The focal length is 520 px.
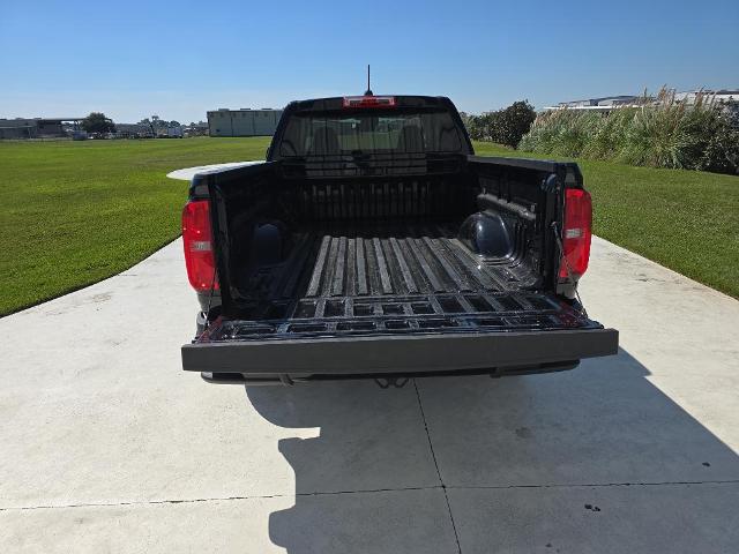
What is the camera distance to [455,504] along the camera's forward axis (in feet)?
8.42

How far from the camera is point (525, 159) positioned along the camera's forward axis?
3109mm

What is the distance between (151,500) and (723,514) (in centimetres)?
277

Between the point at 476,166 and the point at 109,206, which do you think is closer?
the point at 476,166

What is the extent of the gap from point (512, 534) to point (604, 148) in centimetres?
1929

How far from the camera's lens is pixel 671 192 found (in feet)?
38.6

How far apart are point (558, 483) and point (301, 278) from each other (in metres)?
1.93

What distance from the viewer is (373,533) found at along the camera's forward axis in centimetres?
240

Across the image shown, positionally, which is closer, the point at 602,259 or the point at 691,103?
the point at 602,259

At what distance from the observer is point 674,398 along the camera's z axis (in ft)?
11.4

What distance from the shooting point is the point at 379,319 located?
259cm

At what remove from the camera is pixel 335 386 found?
3824 millimetres

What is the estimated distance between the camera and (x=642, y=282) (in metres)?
5.86

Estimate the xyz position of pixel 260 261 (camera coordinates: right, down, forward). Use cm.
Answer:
(-75, -11, 361)

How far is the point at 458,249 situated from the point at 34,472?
3.09m

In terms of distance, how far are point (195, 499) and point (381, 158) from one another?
3367 millimetres

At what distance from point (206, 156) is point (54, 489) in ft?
101

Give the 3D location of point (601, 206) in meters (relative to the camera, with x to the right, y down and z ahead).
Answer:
(4.66, -1.43, 10.52)

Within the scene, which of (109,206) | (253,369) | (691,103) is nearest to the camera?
(253,369)

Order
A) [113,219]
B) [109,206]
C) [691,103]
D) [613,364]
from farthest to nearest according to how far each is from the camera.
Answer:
[691,103]
[109,206]
[113,219]
[613,364]

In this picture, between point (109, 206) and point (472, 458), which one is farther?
point (109, 206)

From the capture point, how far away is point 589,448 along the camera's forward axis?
9.80 ft

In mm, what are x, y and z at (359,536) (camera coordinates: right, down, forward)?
(-45, 1182, 2383)
